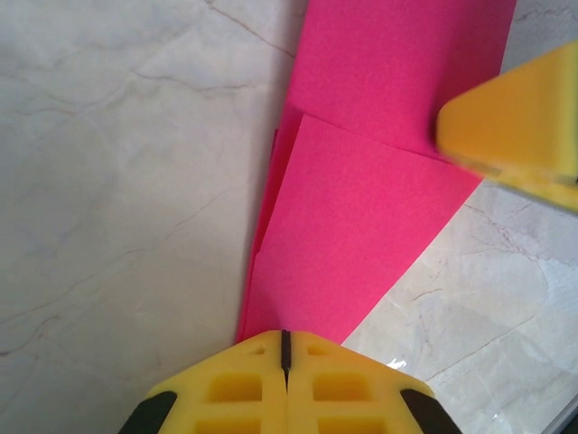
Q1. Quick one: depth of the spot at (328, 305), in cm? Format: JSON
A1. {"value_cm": 10.2}

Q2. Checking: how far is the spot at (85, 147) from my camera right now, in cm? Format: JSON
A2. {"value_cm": 6.4}

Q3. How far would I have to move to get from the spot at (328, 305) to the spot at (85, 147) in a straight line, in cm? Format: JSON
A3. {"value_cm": 7.3}

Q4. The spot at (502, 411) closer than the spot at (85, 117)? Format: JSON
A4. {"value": false}

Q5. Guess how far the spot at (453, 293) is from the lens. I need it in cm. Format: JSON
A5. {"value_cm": 14.3}

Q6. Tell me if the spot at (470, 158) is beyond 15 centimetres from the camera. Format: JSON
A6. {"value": false}

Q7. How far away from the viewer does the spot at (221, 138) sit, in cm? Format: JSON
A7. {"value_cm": 7.8}

